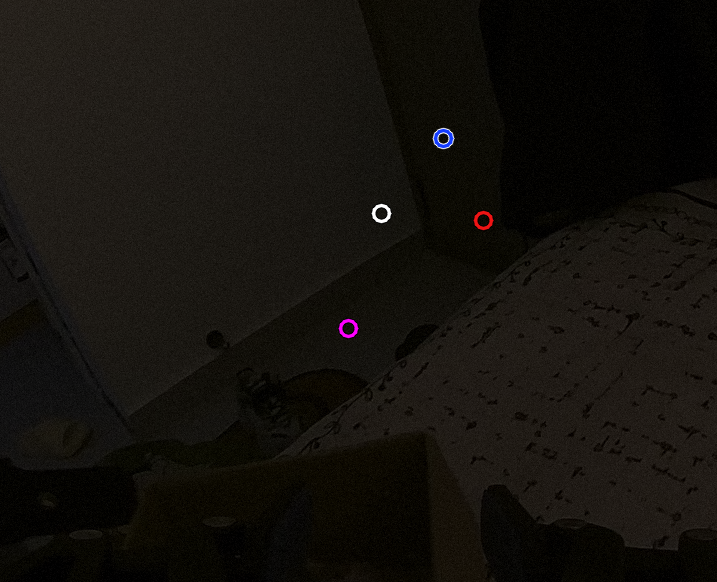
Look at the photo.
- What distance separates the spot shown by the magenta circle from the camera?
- roughly 1.48 m
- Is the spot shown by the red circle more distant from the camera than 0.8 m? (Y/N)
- Y
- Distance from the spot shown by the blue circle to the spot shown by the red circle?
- roughly 0.23 m
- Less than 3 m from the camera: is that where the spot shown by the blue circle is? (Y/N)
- Y
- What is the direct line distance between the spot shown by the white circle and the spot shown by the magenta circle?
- roughly 0.33 m
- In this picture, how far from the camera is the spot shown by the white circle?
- roughly 1.61 m
